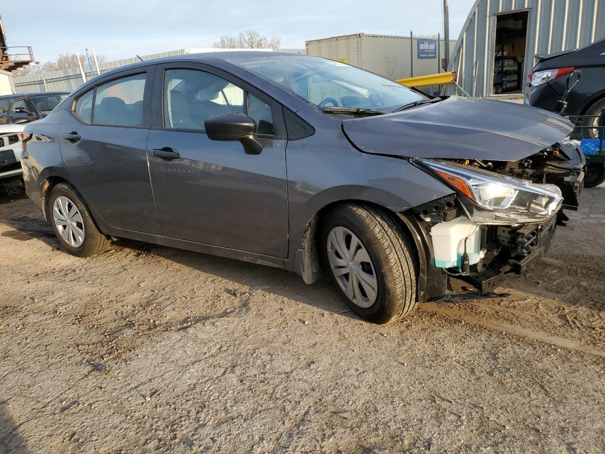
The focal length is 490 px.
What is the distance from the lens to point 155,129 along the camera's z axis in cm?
375

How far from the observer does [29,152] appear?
193 inches

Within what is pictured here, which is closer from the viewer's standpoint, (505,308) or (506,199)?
(506,199)

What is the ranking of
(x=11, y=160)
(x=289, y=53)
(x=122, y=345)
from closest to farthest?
(x=122, y=345) → (x=289, y=53) → (x=11, y=160)

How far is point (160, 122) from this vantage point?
3740mm

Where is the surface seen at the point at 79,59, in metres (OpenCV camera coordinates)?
(-10.48, -7.86, 22.89)

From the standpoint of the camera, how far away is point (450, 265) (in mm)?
2691

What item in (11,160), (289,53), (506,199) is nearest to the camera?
(506,199)

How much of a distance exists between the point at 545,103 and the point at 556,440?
216 inches

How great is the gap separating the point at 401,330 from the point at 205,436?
1.34m

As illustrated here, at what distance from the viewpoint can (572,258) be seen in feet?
12.6

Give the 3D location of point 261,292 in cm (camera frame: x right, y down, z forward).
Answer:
(-31, 49, 368)

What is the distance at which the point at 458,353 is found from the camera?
8.85 ft

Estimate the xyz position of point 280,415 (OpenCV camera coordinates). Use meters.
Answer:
(-0.10, 0.89, 2.30)

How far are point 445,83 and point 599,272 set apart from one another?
1043 centimetres

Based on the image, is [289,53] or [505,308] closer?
[505,308]

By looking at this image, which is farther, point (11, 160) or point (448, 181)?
point (11, 160)

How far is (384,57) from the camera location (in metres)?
23.7

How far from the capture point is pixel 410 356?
271 cm

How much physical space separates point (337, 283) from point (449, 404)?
1095mm

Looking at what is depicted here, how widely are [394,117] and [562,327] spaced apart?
160cm

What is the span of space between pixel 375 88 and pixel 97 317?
2.69m

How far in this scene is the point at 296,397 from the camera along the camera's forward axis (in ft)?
7.98
